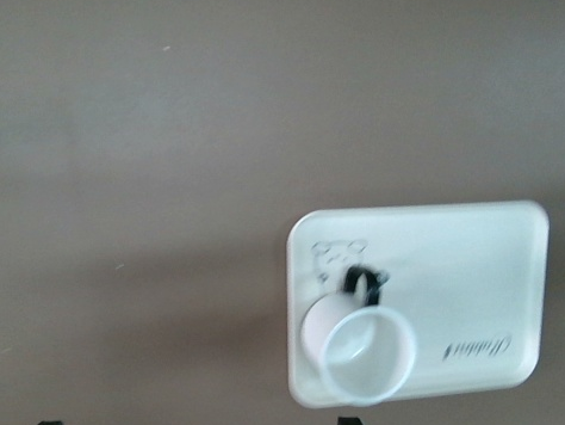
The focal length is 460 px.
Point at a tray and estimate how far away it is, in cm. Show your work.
Location: (467, 273)
Endpoints: (414, 207), (422, 396)
Span in the image = sqrt((422 - 414)^2 + (396 - 207)^2) = 189 px
Real span: about 22.4 cm
Distance = focal length * real span / span in the image = 460 * 22.4 / 189 = 54.5 cm
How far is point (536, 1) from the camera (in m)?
0.493
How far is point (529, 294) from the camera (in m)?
0.544
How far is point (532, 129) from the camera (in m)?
0.515
